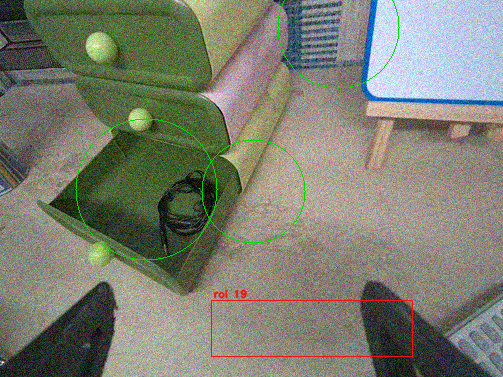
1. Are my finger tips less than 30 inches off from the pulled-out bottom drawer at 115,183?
yep
